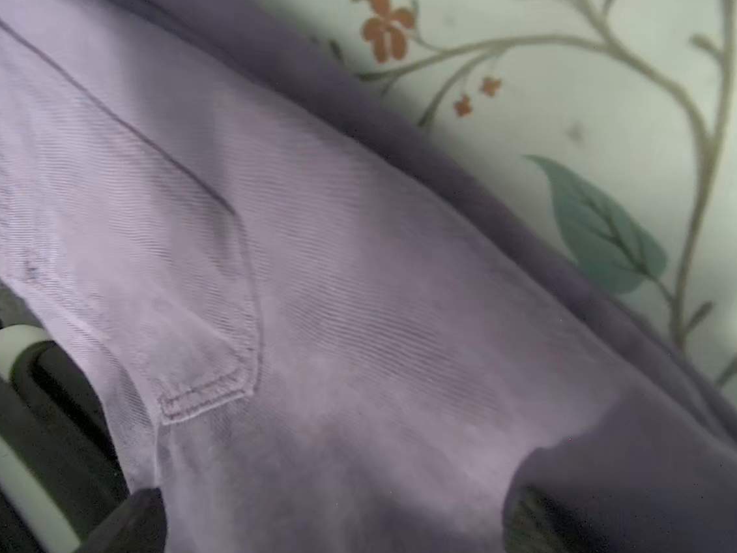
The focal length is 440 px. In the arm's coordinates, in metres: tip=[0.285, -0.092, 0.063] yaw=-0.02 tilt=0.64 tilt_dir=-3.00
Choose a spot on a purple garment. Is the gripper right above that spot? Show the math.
Purple garment: pixel (335, 343)
Going straight down, the gripper lands at: (435, 366)
Error right in the picture ≈ -0.019 m
Error up in the picture ≈ 0.015 m
Picture right, in the arm's axes = (cos(yaw), sin(yaw)) = (cos(-0.02), sin(-0.02)) = (1.000, -0.020)
Picture up, in the arm's axes = (-sin(yaw), cos(yaw)) = (0.020, 1.000)
Move = error right × picture right + error up × picture up = -0.019 × (1.000, -0.020) + 0.015 × (0.020, 1.000) = (-0.019, 0.015) m
Target = tip + move = (0.285, -0.092) + (-0.019, 0.015) = (0.266, -0.077) m
Distance to move = √((-0.019)² + 0.015²) = 0.024 m
Lined up (within 0.02 m)? 0.024 ≥ 0.02, so no
